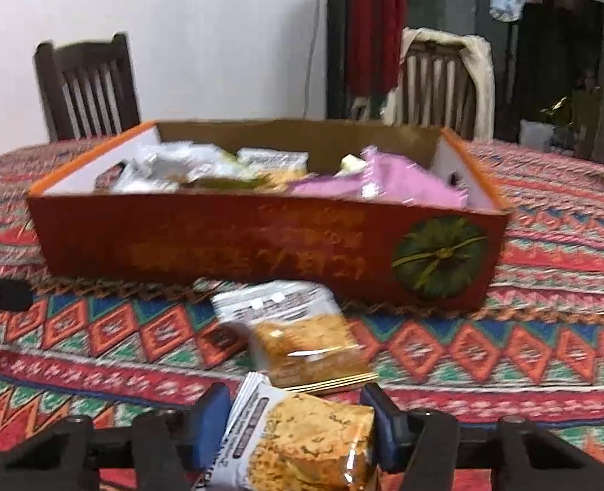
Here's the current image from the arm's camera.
Is the patterned tablecloth at pixel (x=576, y=338) at a shallower depth than the cracker packet at pixel (x=300, y=450)? (Y/N)
Answer:
N
Is the spot at (x=460, y=144) more in the foreground than the spot at (x=397, y=323)? (Y/N)
Answer:
N
Out of the spot at (x=203, y=225) and the spot at (x=337, y=406), which is closer in?
Answer:
the spot at (x=337, y=406)
i need the depth for the spot at (x=101, y=11)
A rough figure will do.
Answer:
98 cm
What's the distance to the spot at (x=332, y=289) from the camera position? A rough figure will do.
Answer:
26 cm
Depth estimate for the spot at (x=101, y=195), please. A rough figure will do.
Answer:
24 cm
